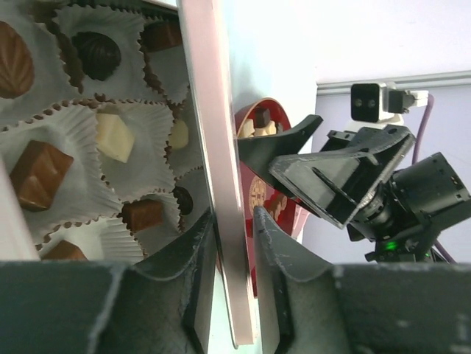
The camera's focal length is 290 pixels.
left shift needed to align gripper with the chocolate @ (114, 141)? yes
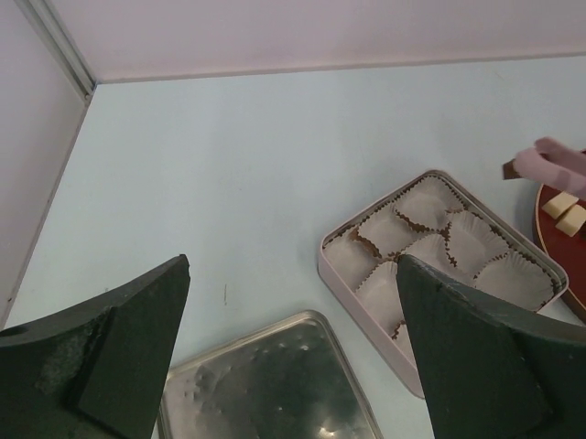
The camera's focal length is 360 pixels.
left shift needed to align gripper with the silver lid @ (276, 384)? yes
